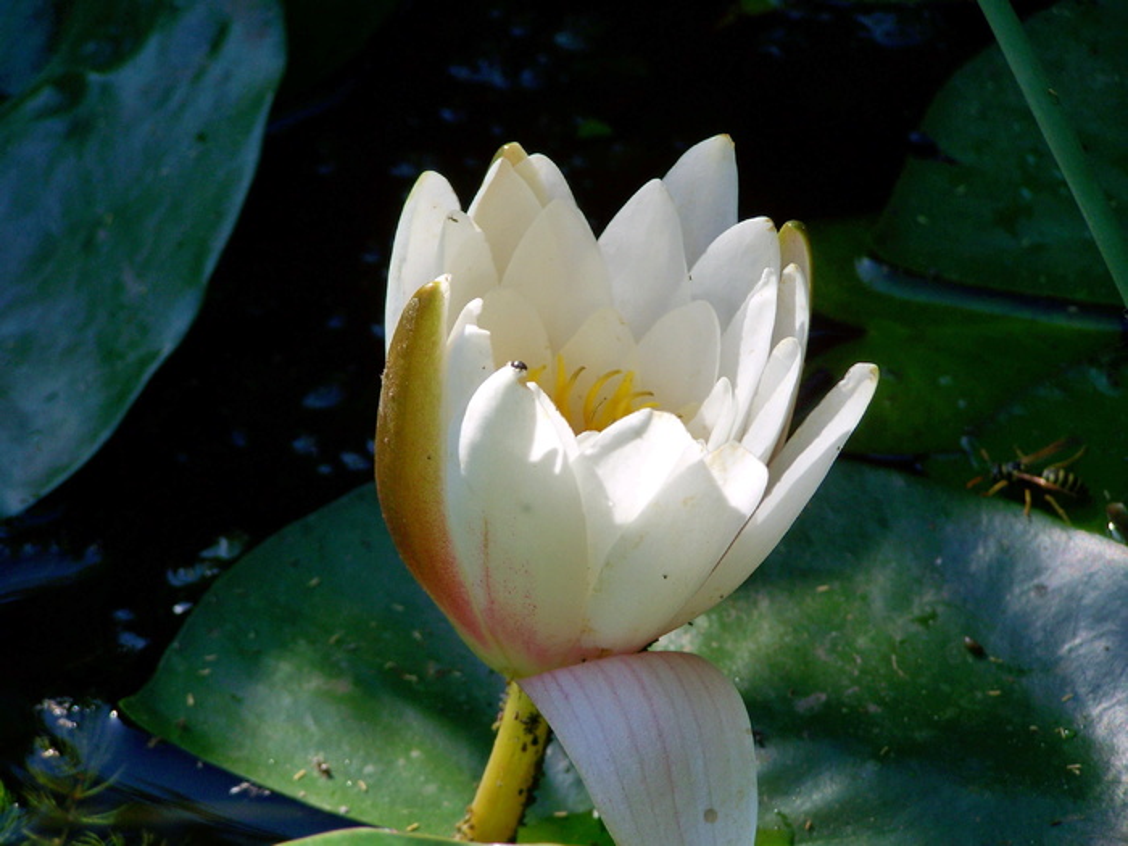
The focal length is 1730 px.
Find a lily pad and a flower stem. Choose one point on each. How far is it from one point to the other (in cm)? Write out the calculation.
Lily pad: at (783, 650), depth: about 33.4 cm
Flower stem: at (508, 772), depth: about 30.0 cm
Gap in the image plane: about 5.5 cm
Depth gap = 33.4 - 30.0 = 3.4 cm
Straight-line distance = sqrt(gap in the image plane^2 + depth gap^2) = sqrt(5.5^2 + 3.4^2) = 6.5 cm
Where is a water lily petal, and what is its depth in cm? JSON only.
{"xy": [421, 458], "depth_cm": 26.1}
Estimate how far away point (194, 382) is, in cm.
40.7
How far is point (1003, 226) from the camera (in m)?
0.423
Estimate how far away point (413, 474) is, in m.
0.263
